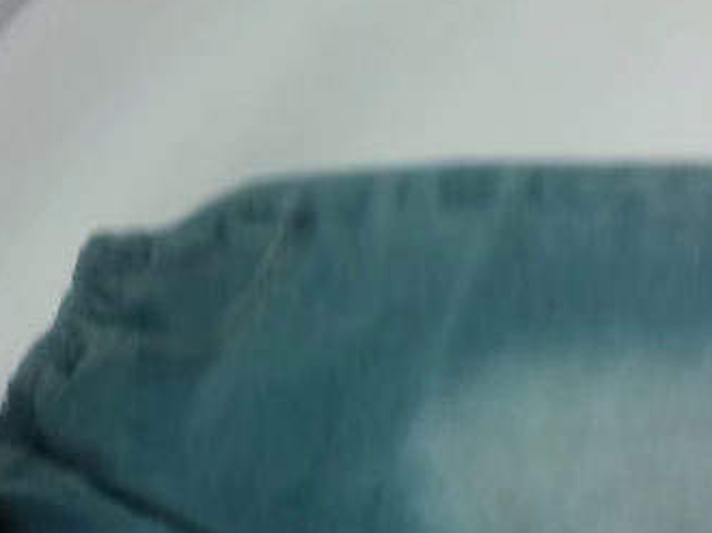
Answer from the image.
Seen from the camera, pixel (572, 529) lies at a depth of 37cm.
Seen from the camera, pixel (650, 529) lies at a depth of 35cm.
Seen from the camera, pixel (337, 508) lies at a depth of 43cm.
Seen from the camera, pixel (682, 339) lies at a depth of 39cm.
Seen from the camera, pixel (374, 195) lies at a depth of 52cm.
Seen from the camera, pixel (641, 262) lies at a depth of 41cm.
